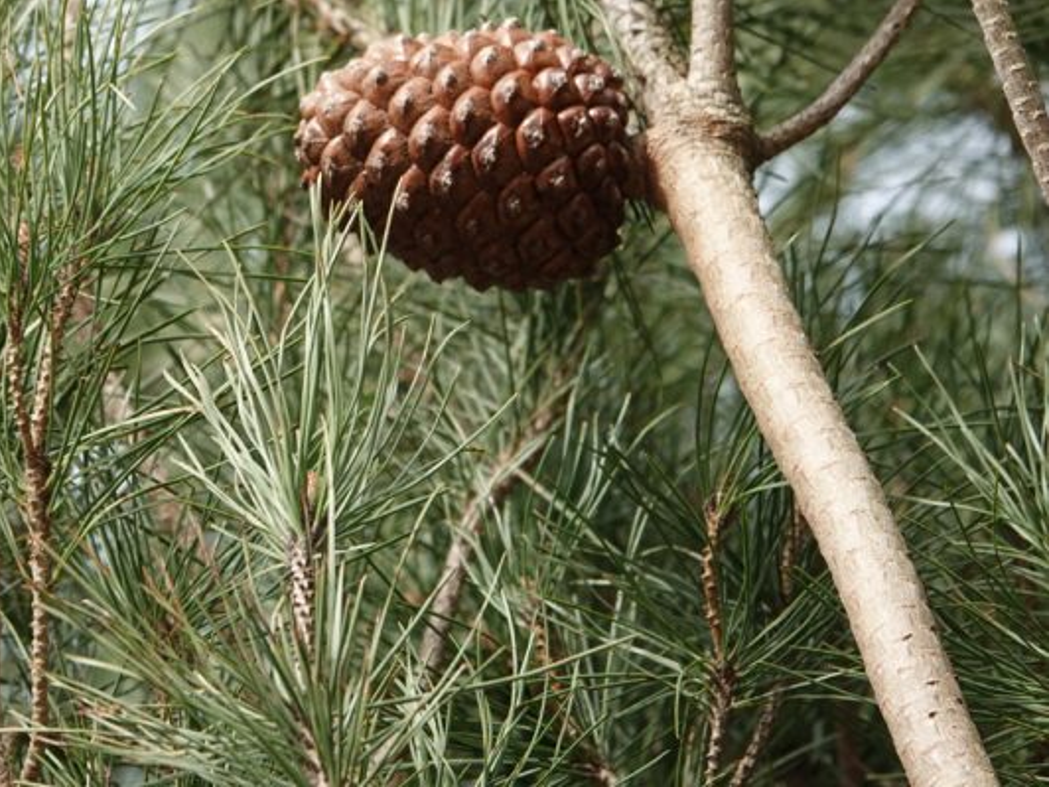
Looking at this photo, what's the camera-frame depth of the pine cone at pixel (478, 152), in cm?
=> 100.0 centimetres
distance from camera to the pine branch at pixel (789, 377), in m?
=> 0.898 metres
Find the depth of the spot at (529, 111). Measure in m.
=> 0.998 metres
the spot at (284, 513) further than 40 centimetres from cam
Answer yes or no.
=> yes
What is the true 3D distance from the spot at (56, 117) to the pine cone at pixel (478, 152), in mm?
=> 148 millimetres
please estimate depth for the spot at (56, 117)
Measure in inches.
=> 37.7 inches
